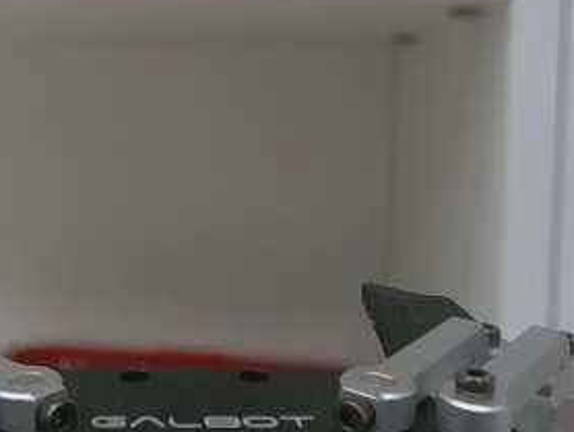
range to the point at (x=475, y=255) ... 360mm
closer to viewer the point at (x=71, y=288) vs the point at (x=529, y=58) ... the point at (x=529, y=58)
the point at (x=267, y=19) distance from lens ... 406mm
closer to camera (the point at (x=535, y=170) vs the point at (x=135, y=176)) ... the point at (x=535, y=170)
